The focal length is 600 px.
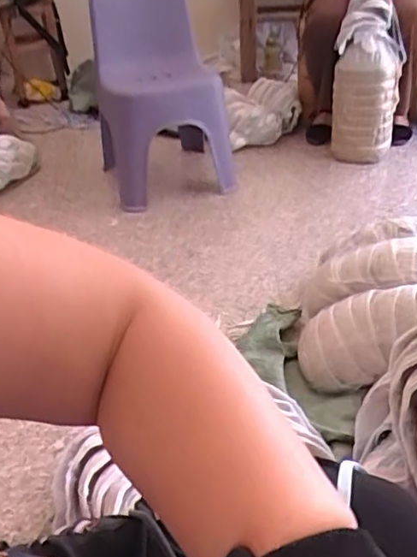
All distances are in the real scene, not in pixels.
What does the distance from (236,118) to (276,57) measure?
0.378 metres

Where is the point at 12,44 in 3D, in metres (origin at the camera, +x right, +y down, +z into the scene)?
(-0.695, -0.826, 2.150)

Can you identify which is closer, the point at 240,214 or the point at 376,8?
the point at 376,8

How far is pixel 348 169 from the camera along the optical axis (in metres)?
1.790

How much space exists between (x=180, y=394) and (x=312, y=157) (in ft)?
5.422

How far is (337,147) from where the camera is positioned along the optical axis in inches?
70.11

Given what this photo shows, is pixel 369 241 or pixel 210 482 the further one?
pixel 369 241

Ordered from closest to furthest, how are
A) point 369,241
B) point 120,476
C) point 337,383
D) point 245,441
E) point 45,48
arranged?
point 245,441
point 120,476
point 337,383
point 369,241
point 45,48

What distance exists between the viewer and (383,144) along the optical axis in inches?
71.79

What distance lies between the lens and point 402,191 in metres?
1.698

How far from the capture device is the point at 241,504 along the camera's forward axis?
225 millimetres

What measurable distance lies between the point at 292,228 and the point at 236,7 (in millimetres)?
780

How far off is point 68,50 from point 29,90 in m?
0.248

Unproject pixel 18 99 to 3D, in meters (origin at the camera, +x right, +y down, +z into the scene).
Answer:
(-0.709, -0.663, 2.249)

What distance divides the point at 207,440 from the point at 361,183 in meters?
1.603

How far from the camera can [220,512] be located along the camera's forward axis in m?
0.230

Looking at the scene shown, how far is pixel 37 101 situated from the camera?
7.328 feet

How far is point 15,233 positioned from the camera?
0.864ft

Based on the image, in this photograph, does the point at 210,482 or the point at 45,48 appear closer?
the point at 210,482

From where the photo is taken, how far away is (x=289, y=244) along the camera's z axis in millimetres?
1489

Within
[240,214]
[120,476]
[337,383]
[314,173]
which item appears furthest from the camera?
[314,173]

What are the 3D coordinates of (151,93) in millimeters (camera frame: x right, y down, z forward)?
(-144, -465, 1540)

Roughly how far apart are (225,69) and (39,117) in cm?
68.2
